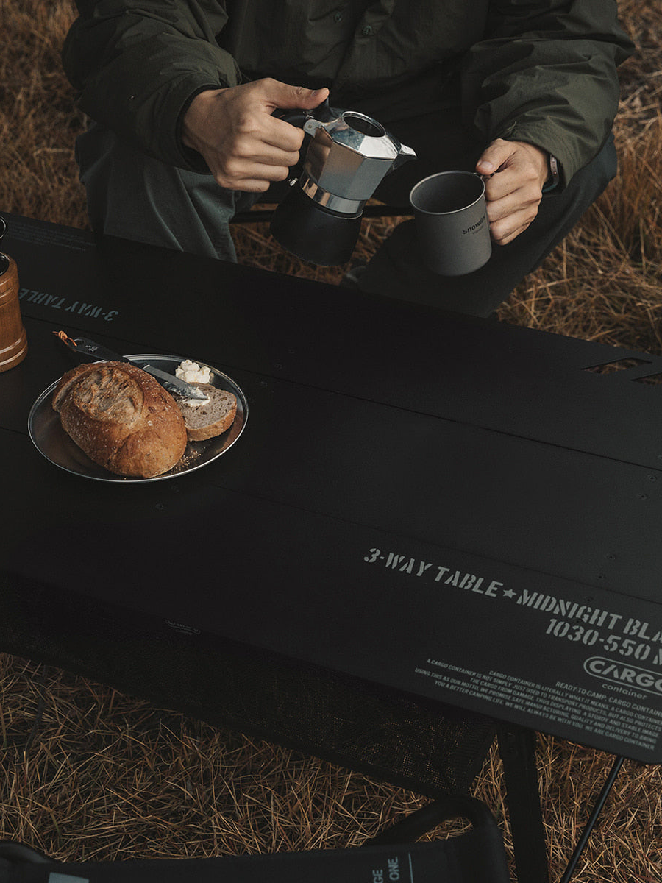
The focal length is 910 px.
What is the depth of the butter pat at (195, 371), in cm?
149.8
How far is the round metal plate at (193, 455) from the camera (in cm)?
141.4
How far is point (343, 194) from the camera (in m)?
1.435
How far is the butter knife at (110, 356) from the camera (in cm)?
155.5
